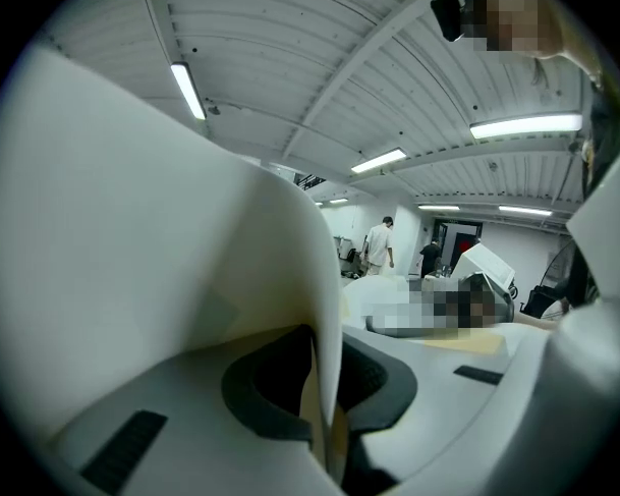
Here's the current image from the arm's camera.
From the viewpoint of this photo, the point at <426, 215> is 474 cm away.
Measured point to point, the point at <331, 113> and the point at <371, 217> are 375 cm apart.
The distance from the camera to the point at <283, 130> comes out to 263 cm.
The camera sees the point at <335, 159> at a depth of 349 cm.
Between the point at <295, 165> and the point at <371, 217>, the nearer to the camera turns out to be the point at <295, 165>.
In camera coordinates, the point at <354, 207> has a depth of 578 cm.
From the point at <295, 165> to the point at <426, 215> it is 480 cm.
